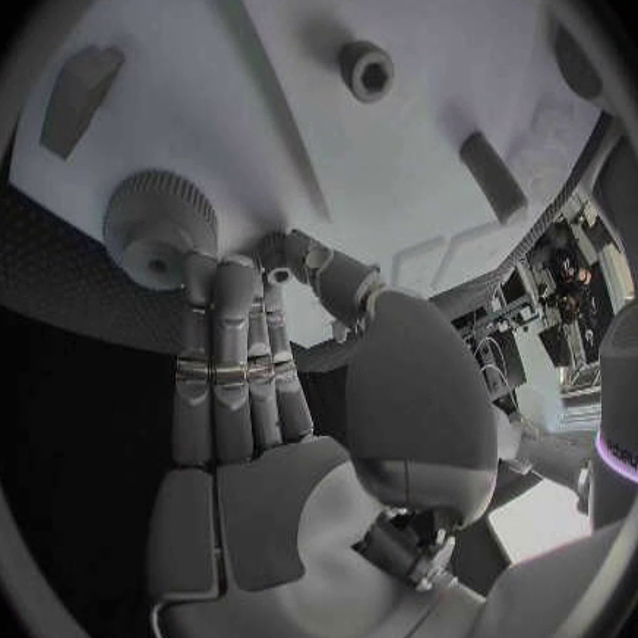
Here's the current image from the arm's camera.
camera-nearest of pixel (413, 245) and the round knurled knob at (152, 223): the round knurled knob at (152, 223)
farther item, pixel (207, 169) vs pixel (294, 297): pixel (294, 297)
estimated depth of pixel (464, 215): 13.4 centimeters
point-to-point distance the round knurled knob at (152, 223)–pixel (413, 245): 18.4 centimeters
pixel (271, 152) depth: 7.3 centimeters
